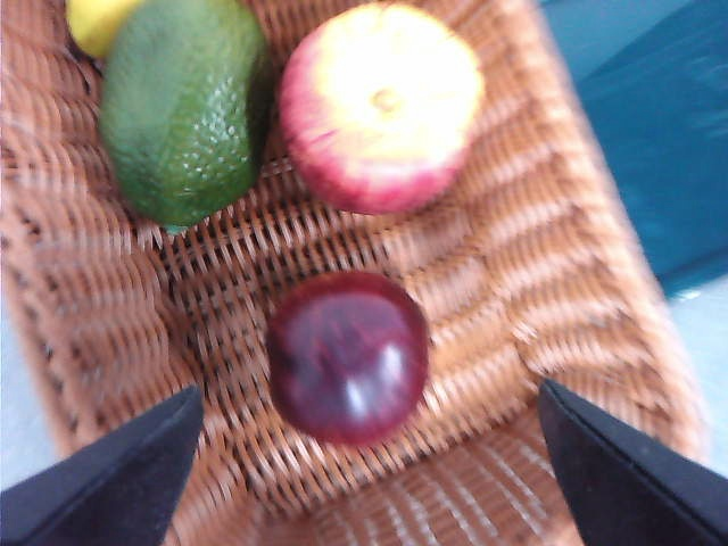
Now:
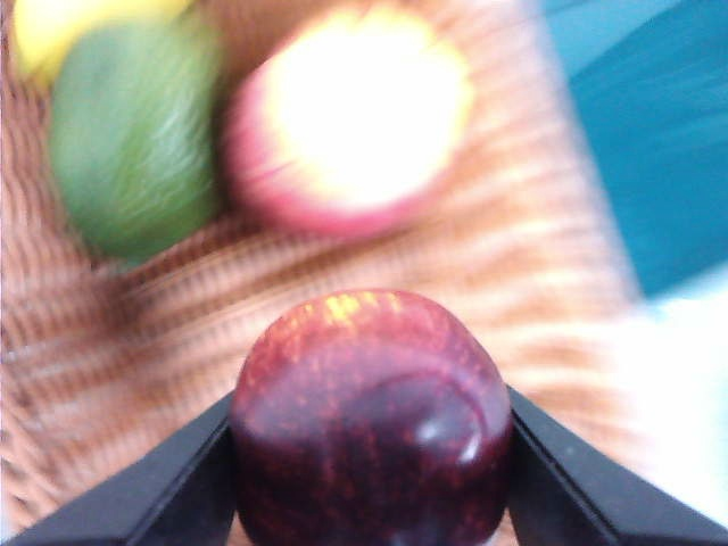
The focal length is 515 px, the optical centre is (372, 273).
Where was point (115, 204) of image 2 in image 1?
[162, 170]
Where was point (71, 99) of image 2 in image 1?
[124, 67]
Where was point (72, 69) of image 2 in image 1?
[125, 38]
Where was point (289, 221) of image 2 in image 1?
[329, 191]
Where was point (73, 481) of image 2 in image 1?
hidden
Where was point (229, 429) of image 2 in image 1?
on the gripper
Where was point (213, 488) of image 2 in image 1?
on the gripper
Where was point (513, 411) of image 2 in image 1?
on the gripper
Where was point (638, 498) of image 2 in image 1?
on the gripper
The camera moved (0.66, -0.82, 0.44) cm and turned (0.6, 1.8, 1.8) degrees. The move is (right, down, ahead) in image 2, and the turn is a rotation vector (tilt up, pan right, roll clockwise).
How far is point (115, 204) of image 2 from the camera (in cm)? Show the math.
Same point in image 1: (162, 170)
Lens distortion: small
Corrected for the turn = (162, 170) rotated by (-0.6, -1.8, -1.8) degrees = (140, 181)
Shift in x = 140 - 115 = 25 px
Pixels from centre = 140 - 372 = -232 px
Depth = (focal length × move right - pixels from centre × move ahead) / shift = (515 × 0.66 - (-232) × 0.44) / 25 = (339.9 - (-102.08)) / 25 = 441.98 / 25 = 17.7 cm
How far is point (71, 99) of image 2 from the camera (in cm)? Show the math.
Same point in image 1: (124, 67)
Lens distortion: small
Corrected for the turn = (124, 67) rotated by (-0.6, -1.8, -1.8) degrees = (98, 78)
Shift in x = 98 - 71 = 27 px
Pixels from centre = 98 - 372 = -274 px
Depth = (focal length × move right - pixels from centre × move ahead) / shift = (515 × 0.66 - (-274) × 0.44) / 27 = (339.9 - (-120.56)) / 27 = 460.46 / 27 = 17.1 cm
